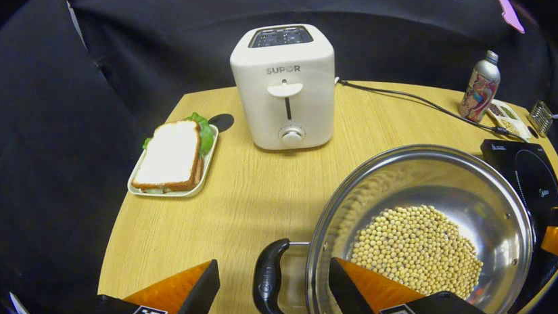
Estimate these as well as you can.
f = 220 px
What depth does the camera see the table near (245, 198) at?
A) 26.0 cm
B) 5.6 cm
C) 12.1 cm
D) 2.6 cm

A) 26.0 cm

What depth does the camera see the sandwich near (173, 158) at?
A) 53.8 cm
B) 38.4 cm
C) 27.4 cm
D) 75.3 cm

C) 27.4 cm

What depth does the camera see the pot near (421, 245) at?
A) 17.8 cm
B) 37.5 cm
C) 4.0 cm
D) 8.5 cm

A) 17.8 cm

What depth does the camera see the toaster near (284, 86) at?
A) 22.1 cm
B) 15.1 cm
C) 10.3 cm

A) 22.1 cm

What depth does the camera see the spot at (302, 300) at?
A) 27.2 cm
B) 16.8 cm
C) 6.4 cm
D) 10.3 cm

B) 16.8 cm

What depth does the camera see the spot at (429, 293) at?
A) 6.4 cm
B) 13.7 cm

B) 13.7 cm

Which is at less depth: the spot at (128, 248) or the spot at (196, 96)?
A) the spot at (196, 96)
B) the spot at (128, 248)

B) the spot at (128, 248)

